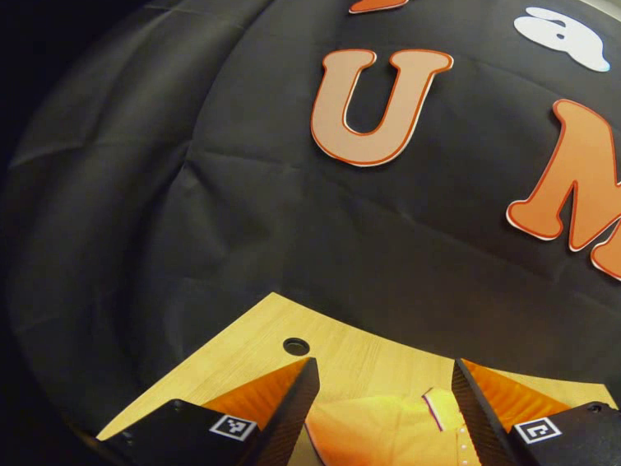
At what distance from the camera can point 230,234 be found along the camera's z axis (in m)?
0.631

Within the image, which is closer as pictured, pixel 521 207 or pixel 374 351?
pixel 521 207

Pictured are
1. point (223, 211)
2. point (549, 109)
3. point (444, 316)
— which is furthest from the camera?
point (223, 211)

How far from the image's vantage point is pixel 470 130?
35.0 centimetres

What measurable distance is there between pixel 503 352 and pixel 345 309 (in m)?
0.396

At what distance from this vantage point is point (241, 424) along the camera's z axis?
7.3 centimetres

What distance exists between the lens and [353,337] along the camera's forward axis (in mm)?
550

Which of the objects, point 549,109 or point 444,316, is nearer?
point 549,109

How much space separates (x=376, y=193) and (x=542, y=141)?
1.060 feet

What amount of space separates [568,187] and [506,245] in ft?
0.571

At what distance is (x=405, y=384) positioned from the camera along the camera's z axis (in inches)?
16.50

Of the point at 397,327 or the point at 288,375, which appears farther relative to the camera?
the point at 397,327

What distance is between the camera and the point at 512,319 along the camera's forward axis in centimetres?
39.1

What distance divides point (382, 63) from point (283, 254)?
49.8 cm

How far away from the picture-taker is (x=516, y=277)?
37.0 centimetres

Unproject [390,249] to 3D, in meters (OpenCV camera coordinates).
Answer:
(0.149, 0.034, 0.478)

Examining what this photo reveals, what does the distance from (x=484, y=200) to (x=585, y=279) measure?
29.3 centimetres

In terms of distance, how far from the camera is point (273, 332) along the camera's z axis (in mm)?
530

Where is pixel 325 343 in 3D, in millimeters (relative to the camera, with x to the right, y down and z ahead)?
(20, 266, 519)

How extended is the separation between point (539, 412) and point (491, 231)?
40.8 cm

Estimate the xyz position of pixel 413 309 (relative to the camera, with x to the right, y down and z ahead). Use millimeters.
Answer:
(207, 182, 492)

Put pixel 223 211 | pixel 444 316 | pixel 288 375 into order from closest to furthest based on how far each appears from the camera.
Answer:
pixel 288 375, pixel 444 316, pixel 223 211

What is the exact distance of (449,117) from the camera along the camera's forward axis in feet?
1.184
